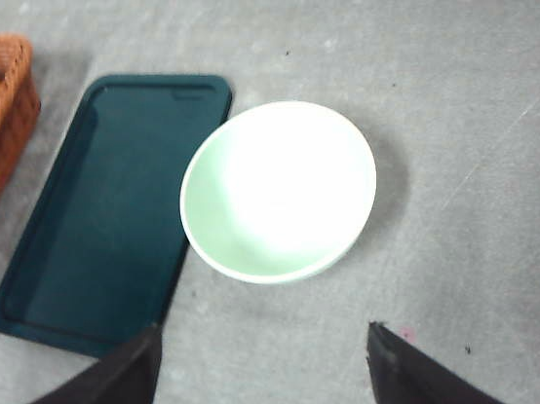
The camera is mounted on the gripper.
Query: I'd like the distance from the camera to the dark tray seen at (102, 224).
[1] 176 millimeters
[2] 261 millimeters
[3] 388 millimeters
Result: 3
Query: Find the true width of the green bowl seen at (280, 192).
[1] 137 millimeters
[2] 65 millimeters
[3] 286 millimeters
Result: 1
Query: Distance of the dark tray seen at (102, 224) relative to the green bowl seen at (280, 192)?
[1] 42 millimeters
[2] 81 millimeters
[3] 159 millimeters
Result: 3
